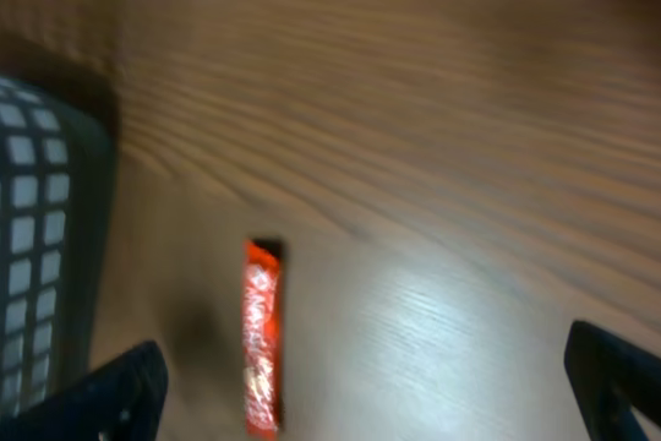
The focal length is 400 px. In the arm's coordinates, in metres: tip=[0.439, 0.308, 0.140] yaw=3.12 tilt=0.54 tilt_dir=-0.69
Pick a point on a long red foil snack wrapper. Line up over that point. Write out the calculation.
Long red foil snack wrapper: at (263, 263)
Spot straight below the gripper: (463, 256)
Offset right in the picture ≈ -0.133 m
Offset up in the picture ≈ -0.016 m
Picture right, in the arm's axes = (cos(yaw), sin(yaw)) = (cos(3.12), sin(3.12)) = (-1.000, 0.022)
Picture up, in the arm's axes = (-sin(yaw), cos(yaw)) = (-0.022, -1.000)
Move = offset right * picture right + offset up * picture up = -0.133 * (-1.000, 0.022) + (-0.016) * (-0.022, -1.000) = (0.133, 0.013) m
Goal = tip + move = (0.439, 0.308) + (0.133, 0.013) = (0.572, 0.321) m
Distance to move = sqrt(0.133^2 + 0.013^2) = 0.134 m
Already lined up (within 0.02 m)? 0.134 >= 0.02, so no
